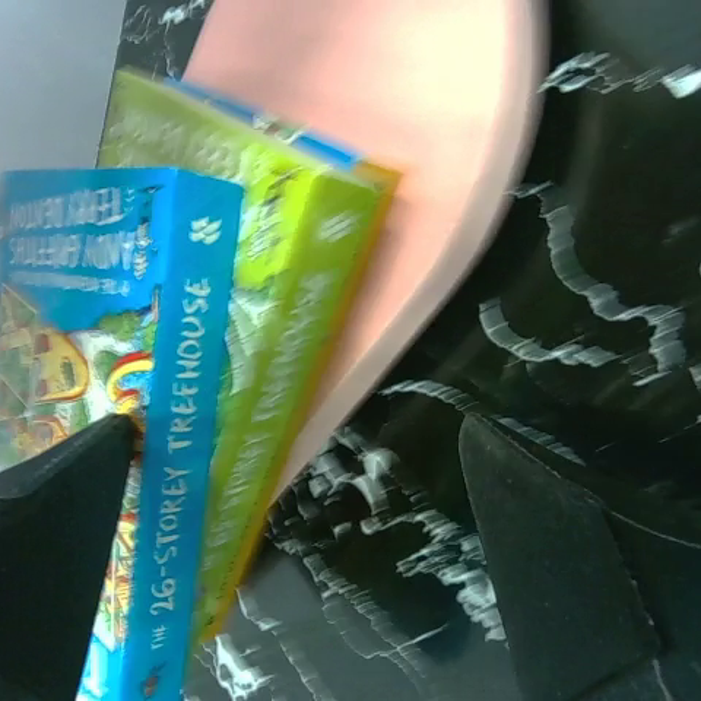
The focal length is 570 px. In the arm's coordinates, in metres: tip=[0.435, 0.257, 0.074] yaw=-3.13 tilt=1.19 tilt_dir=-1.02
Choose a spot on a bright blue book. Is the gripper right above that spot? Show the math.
Bright blue book: pixel (114, 259)
Where the gripper would land: (448, 421)
Gap right in the image ≈ -0.035 m
Gap up in the image ≈ 0.046 m
Image right, in the arm's axes = (cos(yaw), sin(yaw)) = (cos(-3.13), sin(-3.13)) = (-1.000, -0.012)
Image up, in the arm's axes = (-sin(yaw), cos(yaw)) = (0.012, -1.000)
Move = gap right · image right + gap up · image up = -0.035 · (-1.000, -0.012) + 0.046 · (0.012, -1.000) = (0.036, -0.046) m
Target = tip + move = (0.435, 0.257) + (0.036, -0.046) = (0.471, 0.211) m
Length of the move = √(0.036² + (-0.046)²) = 0.058 m
Lined up (within 0.02 m)? 0.058 ≥ 0.02, so no
